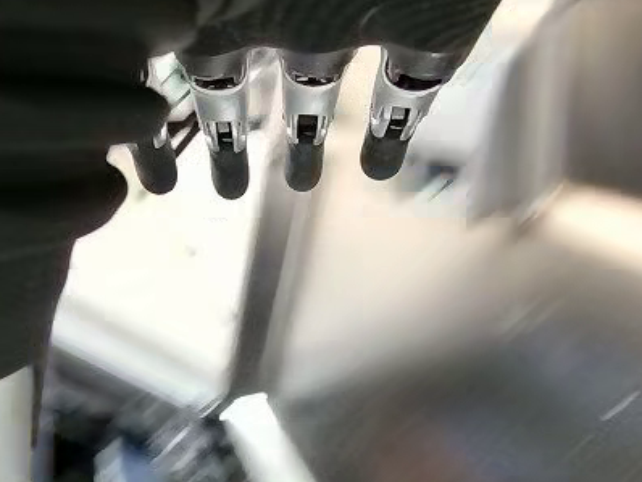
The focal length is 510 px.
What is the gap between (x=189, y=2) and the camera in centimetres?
6.6

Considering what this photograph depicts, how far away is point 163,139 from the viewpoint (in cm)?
15.8

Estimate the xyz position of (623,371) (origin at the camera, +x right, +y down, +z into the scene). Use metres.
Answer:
(0.182, 0.082, 0.337)

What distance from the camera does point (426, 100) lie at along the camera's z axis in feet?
0.482

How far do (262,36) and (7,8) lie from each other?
5.0cm

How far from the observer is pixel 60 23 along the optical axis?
0.176ft

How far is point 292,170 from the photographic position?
18.5cm

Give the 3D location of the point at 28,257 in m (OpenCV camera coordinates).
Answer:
(-0.040, 0.002, 0.066)

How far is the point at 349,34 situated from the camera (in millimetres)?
93

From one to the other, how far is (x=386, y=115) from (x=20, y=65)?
0.111 m

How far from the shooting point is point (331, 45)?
9.6cm

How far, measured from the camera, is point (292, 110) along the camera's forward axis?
157 mm

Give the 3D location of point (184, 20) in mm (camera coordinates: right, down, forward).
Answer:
(-17, -27, 66)

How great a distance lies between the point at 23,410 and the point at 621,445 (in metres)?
0.338

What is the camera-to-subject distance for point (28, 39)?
53 mm

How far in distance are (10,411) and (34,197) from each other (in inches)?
2.59
